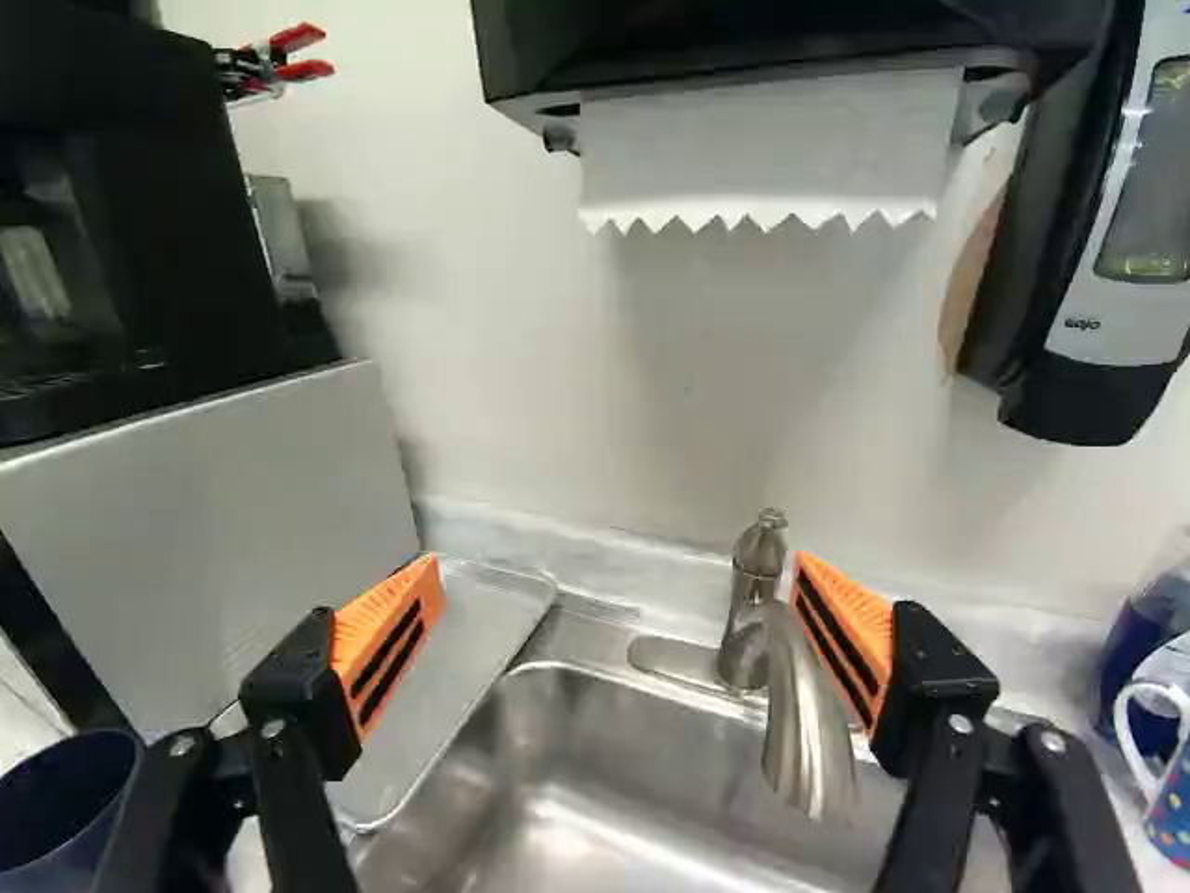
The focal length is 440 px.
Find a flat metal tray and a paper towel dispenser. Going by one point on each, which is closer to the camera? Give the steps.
Flat metal tray: at (460, 674), depth ~ 47.6 cm
Paper towel dispenser: at (781, 41), depth ~ 18.1 cm
Depths: 18.1 < 47.6
Closer to the camera: paper towel dispenser
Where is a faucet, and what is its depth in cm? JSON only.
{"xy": [807, 715], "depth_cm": 24.0}
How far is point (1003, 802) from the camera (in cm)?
10.1
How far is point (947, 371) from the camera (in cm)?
38.7
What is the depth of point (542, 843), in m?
0.50
